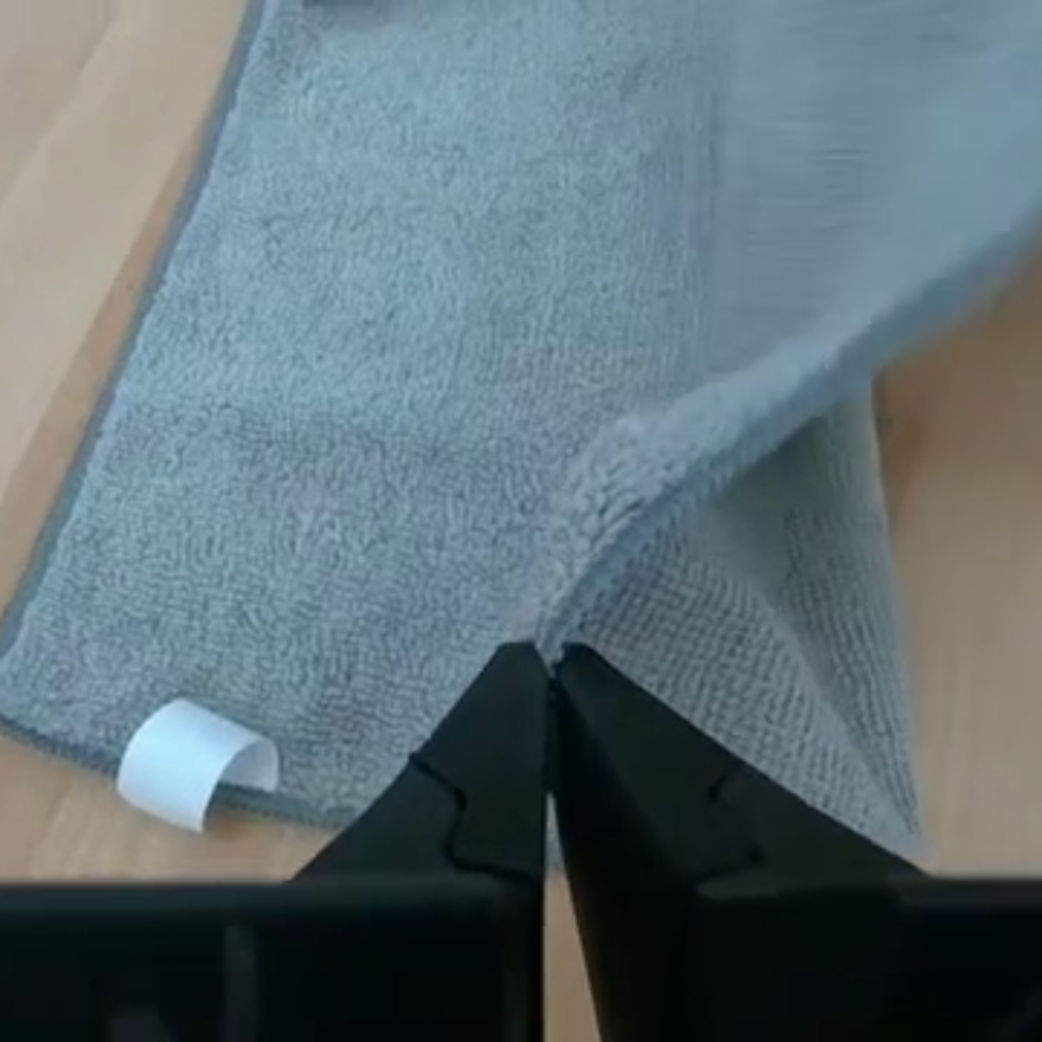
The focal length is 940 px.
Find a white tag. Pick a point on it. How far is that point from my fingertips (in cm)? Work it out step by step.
Where the fingertips would meet: pixel (548, 692), depth ≈ 11.0 cm
White tag: pixel (195, 751), depth ≈ 17.7 cm
Ahead = object depth - fingertip depth = 17.7 - 11.0 = 6.7 cm
Right of the fingertips ≈ -6.1 cm
Down from the fingertips ≈ 2.3 cm
Straight-line distance = √(ahead² + right² + down²) = √(6.7² + (-6.1)² + 2.3²) = 9.3 cm
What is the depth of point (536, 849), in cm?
6.3
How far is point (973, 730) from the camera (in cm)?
17.3
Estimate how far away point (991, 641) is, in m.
0.18
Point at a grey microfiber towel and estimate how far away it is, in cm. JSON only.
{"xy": [580, 233], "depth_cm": 23.2}
